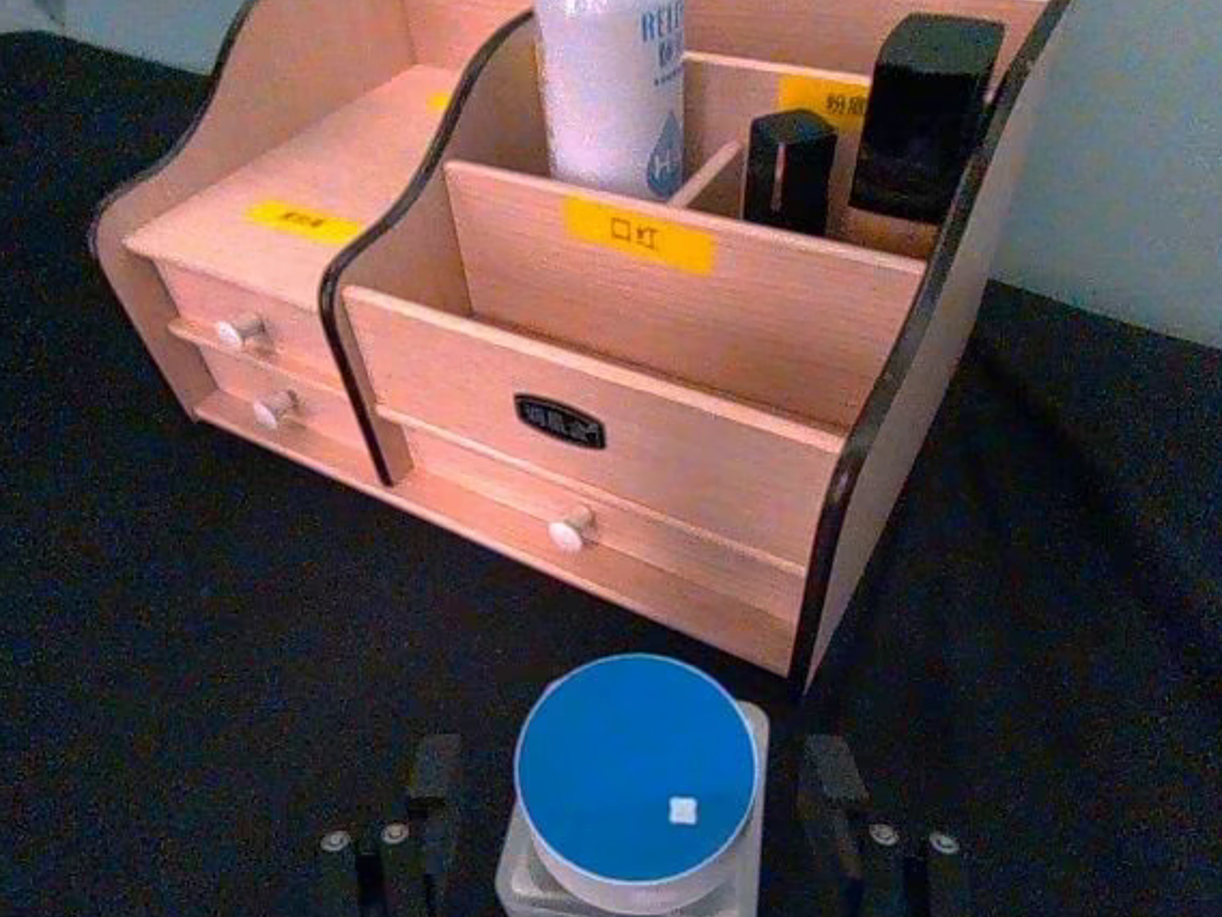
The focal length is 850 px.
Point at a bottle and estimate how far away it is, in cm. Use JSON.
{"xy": [609, 29], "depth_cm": 23.5}
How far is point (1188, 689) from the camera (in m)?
0.244
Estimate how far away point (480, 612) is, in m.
0.285
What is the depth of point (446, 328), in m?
0.243
